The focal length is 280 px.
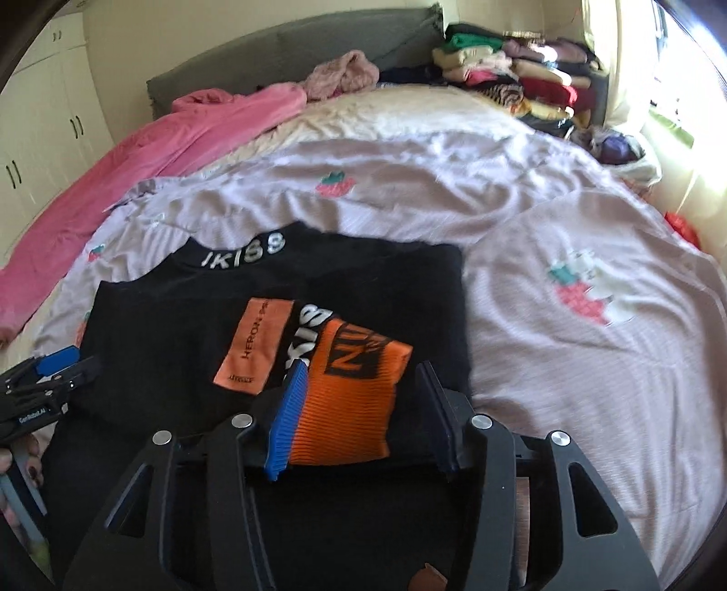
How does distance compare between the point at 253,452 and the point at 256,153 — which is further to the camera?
the point at 256,153

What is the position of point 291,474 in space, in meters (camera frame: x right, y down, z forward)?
(-0.037, 0.095, 0.125)

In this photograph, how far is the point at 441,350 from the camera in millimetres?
160

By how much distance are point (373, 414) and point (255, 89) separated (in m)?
2.024

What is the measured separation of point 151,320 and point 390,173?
0.307 metres

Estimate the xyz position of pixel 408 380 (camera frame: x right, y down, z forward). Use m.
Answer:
(0.026, 0.045, 0.147)

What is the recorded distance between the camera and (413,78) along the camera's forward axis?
3.998 feet

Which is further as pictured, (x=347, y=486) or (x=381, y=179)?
(x=381, y=179)

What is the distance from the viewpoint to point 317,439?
121 mm

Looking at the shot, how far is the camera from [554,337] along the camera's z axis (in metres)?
0.159

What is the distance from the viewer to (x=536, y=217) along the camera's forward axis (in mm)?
235

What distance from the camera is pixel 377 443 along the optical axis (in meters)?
0.121

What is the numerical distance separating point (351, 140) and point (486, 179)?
246mm

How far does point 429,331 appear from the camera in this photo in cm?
16.8

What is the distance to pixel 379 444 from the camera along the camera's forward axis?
0.121m

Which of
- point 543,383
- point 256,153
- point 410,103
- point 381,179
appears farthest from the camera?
point 410,103

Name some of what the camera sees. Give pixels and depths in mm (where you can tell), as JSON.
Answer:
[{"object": "grey headboard", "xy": [296, 59]}, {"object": "pale pink strawberry-print cover", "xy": [567, 318], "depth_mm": 166}]

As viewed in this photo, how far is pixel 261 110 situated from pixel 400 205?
794mm
